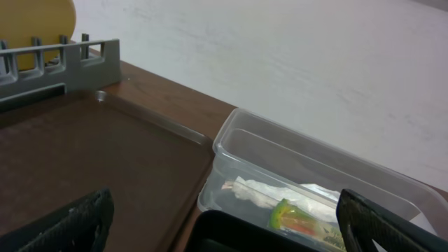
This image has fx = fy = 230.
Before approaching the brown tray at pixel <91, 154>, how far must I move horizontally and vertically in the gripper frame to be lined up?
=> Left by 7.4 inches and down by 3.9 inches
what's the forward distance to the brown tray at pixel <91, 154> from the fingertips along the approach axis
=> 7.9 inches
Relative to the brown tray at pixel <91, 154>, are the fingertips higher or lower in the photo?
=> Lower
